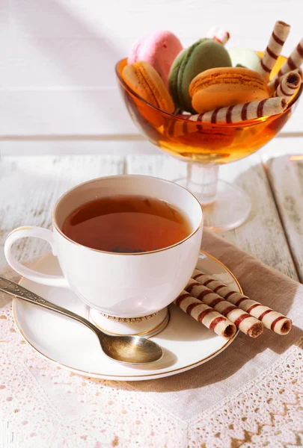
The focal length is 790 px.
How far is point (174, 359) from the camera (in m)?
0.486
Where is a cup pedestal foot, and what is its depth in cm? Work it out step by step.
Location: (131, 323)
Opposite edges: (90, 321), (167, 324)
Size in pixels = √((167 - 90)² + (324 - 321)²) = 77 px
Physical size ≈ 5.0 cm
Distance = focal length × physical size / size in pixels = 790 × 5.0 / 77 = 51.3 cm
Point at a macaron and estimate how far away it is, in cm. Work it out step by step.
Location: (227, 88)
Opposite edges: (189, 93), (266, 84)
Size in pixels = √((266 - 189)² + (93 - 84)²) = 78 px
Physical size ≈ 6.0 cm
Distance = focal length × physical size / size in pixels = 790 × 6.0 / 78 = 60.8 cm
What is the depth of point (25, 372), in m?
0.491
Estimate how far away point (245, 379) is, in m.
0.487
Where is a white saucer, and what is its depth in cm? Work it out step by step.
Location: (87, 346)
Opposite edges: (17, 326), (233, 340)
Size in pixels = √((233 - 17)² + (340 - 326)²) = 216 px
Physical size ≈ 13.7 cm
Distance = focal length × physical size / size in pixels = 790 × 13.7 / 216 = 50.1 cm
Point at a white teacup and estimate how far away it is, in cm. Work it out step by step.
Location: (118, 269)
Opposite edges: (6, 257), (199, 249)
Size in pixels = √((199 - 6)² + (257 - 249)²) = 193 px
Physical size ≈ 12.0 cm
Distance = focal length × physical size / size in pixels = 790 × 12.0 / 193 = 49.1 cm
